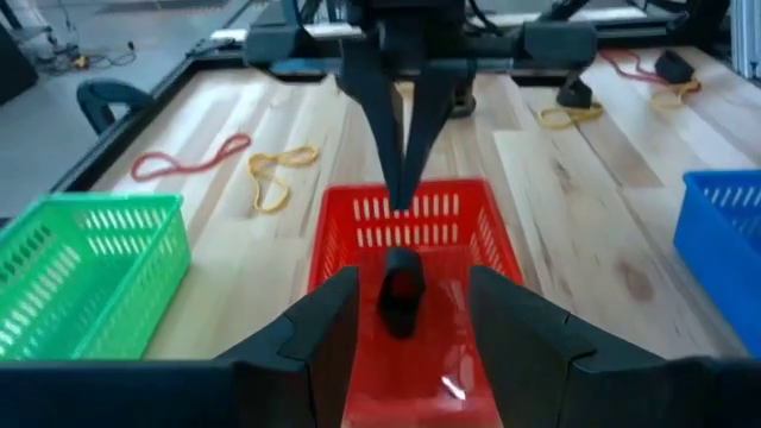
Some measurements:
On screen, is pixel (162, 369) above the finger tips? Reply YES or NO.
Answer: NO
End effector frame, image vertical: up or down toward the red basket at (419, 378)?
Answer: down
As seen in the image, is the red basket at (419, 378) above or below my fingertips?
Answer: below
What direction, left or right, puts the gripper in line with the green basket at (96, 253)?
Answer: left
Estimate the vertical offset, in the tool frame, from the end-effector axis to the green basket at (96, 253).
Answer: down: 74 mm
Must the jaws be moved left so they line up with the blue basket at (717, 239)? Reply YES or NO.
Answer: NO
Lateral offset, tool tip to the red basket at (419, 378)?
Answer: right: 10 mm
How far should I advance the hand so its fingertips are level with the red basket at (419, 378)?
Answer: about 80 mm
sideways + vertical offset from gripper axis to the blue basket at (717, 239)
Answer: right: 191 mm, down: 35 mm
